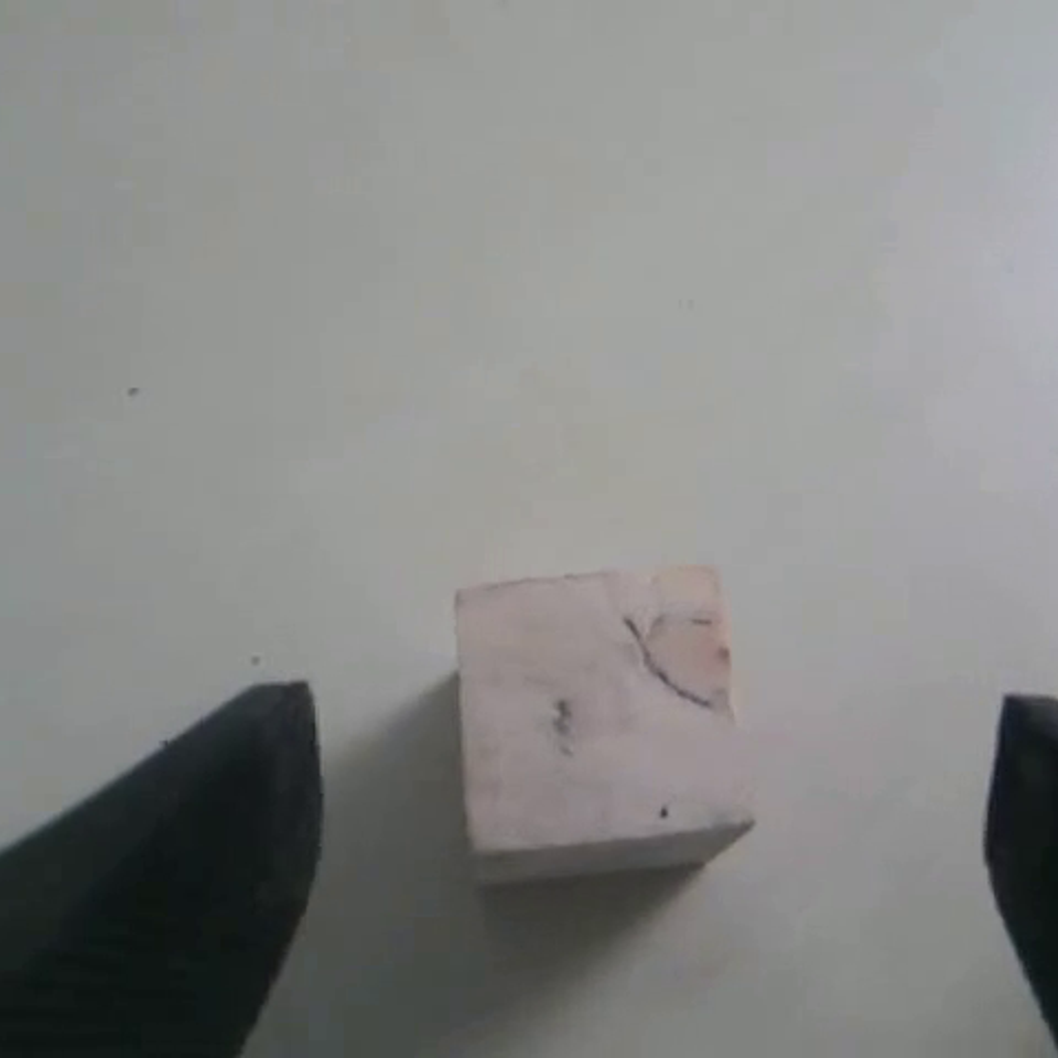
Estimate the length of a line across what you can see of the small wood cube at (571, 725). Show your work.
Real size ≈ 3.7 cm
Endpoints: (463, 736), (733, 710)
Size in pixels = √((733 − 463)² + (736 − 710)²) = 271 px
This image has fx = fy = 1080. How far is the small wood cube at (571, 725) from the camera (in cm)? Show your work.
Distance = focal length × real size ÷ size in pixels = 1080 × 3.7 ÷ 271 = 14.7 cm
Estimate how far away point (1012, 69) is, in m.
0.292
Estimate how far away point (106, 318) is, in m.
0.222
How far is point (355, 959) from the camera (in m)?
0.173
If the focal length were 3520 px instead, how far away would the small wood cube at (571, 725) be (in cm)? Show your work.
Distance = focal length × real size ÷ size in pixels = 3520 × 3.7 ÷ 271 = 48.1 cm
